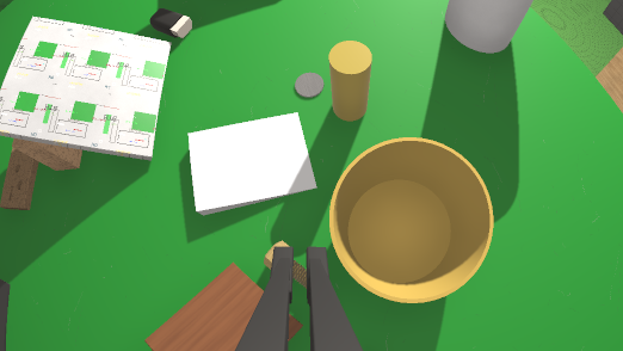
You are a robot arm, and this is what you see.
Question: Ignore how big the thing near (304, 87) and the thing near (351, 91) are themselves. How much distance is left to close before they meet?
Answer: 14 mm

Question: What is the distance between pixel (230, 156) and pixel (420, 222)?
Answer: 155 mm

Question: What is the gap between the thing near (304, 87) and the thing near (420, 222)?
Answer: 89 mm

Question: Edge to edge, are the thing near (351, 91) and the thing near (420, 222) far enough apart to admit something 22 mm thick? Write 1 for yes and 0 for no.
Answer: 1

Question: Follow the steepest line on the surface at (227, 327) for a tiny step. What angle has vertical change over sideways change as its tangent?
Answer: 22 deg

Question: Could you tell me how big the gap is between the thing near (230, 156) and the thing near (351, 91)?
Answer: 30 mm

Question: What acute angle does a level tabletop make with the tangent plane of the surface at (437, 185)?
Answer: 75 deg

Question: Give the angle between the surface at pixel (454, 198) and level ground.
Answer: 77 deg

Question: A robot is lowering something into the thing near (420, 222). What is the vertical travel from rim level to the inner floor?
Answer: 53 mm

